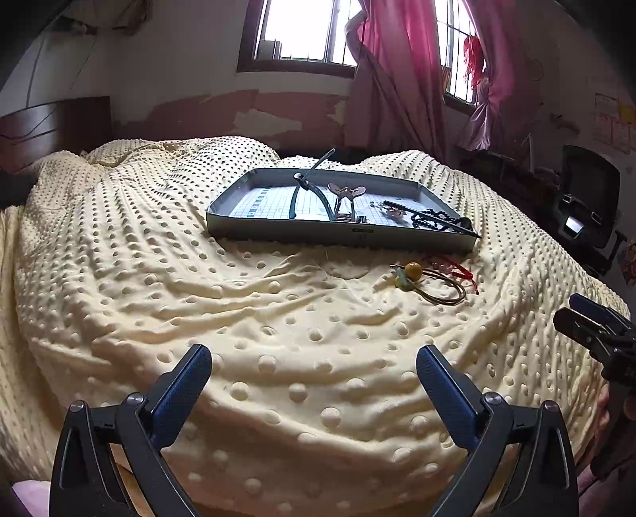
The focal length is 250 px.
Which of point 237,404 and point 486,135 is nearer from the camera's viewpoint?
point 237,404

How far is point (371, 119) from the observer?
1.08m

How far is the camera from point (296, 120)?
3.708 ft

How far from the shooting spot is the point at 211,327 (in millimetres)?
145

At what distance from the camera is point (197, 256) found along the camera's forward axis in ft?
0.72

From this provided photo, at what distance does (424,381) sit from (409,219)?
0.31 metres

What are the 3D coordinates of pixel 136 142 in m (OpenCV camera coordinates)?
(-0.695, -0.523, 0.657)

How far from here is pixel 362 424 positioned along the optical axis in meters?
0.10

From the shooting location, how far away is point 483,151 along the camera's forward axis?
39.83 inches

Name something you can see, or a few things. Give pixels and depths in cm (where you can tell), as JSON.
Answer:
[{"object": "tray", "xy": [338, 235], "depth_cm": 26.3}, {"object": "black office chair", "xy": [588, 198]}]

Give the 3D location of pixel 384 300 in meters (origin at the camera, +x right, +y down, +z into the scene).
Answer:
(0.057, 0.019, 0.191)

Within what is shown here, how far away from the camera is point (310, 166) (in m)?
0.60

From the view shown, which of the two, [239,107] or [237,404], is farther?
[239,107]

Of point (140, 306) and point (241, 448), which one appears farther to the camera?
point (140, 306)

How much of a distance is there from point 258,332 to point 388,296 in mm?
110

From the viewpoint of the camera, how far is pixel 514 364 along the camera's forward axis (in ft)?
0.45

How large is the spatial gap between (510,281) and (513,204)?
1312 millimetres

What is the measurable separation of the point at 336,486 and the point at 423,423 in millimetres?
57
